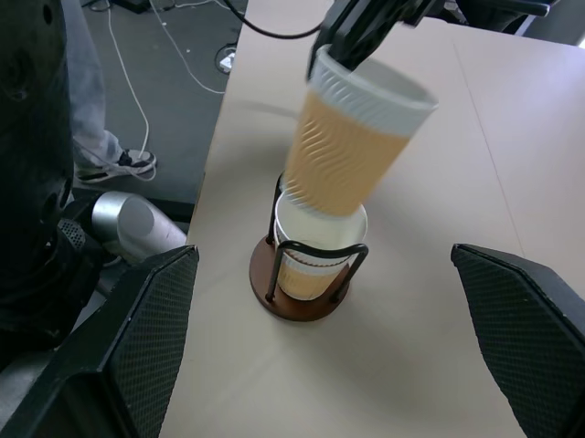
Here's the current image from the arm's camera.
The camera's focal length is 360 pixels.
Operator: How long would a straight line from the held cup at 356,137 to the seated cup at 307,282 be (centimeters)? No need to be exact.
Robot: Looks like 15 cm.
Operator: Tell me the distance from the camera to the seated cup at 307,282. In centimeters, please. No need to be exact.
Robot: I'd estimate 30 cm.
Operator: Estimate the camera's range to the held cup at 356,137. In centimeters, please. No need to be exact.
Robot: About 18 cm from the camera.
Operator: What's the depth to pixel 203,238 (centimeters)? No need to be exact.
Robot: Approximately 38 cm.
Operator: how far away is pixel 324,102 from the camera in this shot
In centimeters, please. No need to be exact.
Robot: Its depth is about 18 cm.
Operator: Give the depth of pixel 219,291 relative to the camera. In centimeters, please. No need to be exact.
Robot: Maybe 35 cm.
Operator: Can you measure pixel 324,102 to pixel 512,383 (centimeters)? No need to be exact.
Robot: It comes to 14 cm.
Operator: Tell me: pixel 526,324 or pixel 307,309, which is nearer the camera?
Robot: That's pixel 526,324.
